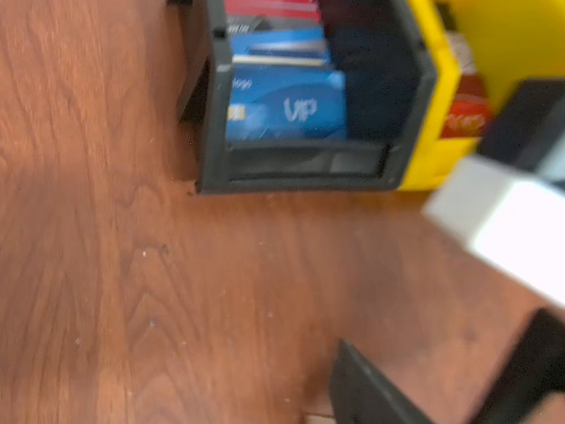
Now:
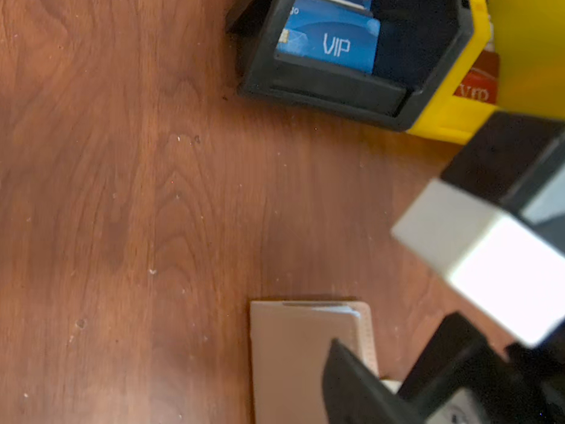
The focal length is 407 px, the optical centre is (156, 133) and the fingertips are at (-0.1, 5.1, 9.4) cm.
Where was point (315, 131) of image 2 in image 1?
[298, 207]
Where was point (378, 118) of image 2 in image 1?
[362, 182]
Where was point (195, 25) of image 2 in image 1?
[145, 121]
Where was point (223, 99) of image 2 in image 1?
[187, 196]
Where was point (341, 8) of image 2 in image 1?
[297, 69]
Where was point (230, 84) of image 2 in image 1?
[192, 177]
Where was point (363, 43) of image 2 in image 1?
[329, 100]
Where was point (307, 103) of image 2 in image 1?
[277, 186]
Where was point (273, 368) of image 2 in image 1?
out of view
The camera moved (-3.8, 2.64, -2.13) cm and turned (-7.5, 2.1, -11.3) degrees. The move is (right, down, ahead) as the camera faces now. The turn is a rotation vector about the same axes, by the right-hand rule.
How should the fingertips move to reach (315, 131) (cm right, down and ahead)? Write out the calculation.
Same point in image 1: (298, 207)
Lens distortion: small
Corrected for the turn = (298, 207) rotated by (7.5, -2.1, 11.3) degrees = (268, 177)
Disparity in x = 268 - 315 = -47 px
Pixels from centre = 268 - 156 = 112 px
Depth = (focal length * move right - pixels from centre * move ahead) / disparity = (407 * (-3.8) - 112 * (-2.13)) / (-47) = (-1546.6 - (-238.56)) / (-47) = -1308.04 / (-47) = 27.8 cm
Right of the camera = (x - centre x) * depth / focal length = (315 - 156) * 27.8 / 407 = 10.9 cm
Down from the camera = (y - centre y) * depth / focal length = (131 - 133) * 27.8 / 407 = -0.1 cm
From the fingertips = (right, down, depth) - fingertips = (10.9, -0.1, 27.8) - (-0.1, 5.1, 9.4) = (11.0, -5.2, 18.4) cm
Would closing now pinch that exact spot? no
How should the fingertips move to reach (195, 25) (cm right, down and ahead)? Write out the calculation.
Same point in image 1: (145, 121)
Lens distortion: small
Corrected for the turn = (145, 121) rotated by (7.5, -2.1, 11.3) degrees = (138, 64)
Disparity in x = 138 - 195 = -57 px
Pixels from centre = 138 - 156 = -18 px
Depth = (focal length * move right - pixels from centre * move ahead) / disparity = (407 * (-3.8) - (-18) * (-2.13)) / (-57) = (-1546.6 - 38.34) / (-57) = -1584.94 / (-57) = 27.8 cm
Right of the camera ~ 2.7 cm
Down from the camera ~ -6.9 cm
From the fingertips = (right, down, depth) - fingertips = (2.7, -6.9, 27.8) - (-0.1, 5.1, 9.4) = (2.8, -12.0, 18.4) cm
Would closing now pinch that exact spot? no
